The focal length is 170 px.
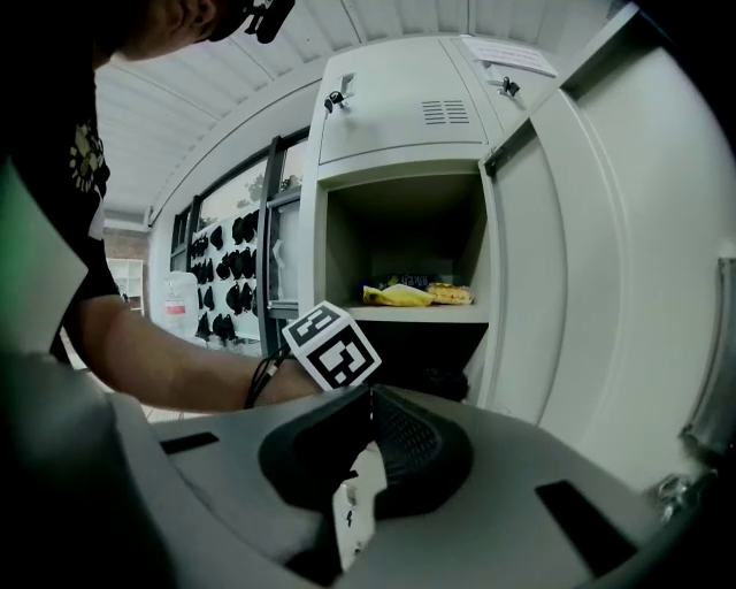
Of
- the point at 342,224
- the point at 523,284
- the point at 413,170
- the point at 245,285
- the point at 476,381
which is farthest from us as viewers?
the point at 245,285

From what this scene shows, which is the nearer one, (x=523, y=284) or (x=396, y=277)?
(x=523, y=284)

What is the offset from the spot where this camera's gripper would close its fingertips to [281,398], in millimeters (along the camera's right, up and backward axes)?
(-86, -54, -49)

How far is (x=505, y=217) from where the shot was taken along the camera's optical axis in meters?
0.170

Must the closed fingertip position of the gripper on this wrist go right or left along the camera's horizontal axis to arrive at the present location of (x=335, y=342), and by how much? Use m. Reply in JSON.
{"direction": "left", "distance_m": 0.026}

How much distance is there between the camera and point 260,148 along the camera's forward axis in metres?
1.245

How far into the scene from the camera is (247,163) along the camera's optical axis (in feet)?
4.394

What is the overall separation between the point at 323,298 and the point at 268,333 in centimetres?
119.2

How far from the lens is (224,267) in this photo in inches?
54.50

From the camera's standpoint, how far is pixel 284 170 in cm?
124.2

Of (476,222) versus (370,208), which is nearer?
(476,222)

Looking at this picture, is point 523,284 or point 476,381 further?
point 476,381

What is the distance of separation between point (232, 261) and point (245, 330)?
642mm

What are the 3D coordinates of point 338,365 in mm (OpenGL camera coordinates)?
(-30, -65, -158)

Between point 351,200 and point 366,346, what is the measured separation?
1.069ft

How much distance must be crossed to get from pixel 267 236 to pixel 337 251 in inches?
44.60

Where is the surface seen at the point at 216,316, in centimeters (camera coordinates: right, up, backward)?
(-163.6, -21.7, -149.7)

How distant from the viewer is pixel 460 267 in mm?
459

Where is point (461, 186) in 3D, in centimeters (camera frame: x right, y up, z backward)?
(17.3, 20.8, -27.7)

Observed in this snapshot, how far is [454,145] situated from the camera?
0.592ft

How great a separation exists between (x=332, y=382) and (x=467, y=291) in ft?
0.966

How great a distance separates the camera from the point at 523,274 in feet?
0.488

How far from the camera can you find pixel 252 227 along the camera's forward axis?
1273 mm

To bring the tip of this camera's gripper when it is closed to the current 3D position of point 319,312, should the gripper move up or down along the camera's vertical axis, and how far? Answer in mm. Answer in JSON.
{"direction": "up", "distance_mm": 35}

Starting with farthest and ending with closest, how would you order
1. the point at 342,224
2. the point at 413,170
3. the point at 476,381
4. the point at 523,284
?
the point at 342,224, the point at 476,381, the point at 413,170, the point at 523,284

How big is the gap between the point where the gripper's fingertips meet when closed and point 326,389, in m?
0.064

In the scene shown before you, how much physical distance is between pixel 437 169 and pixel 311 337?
26.7 centimetres
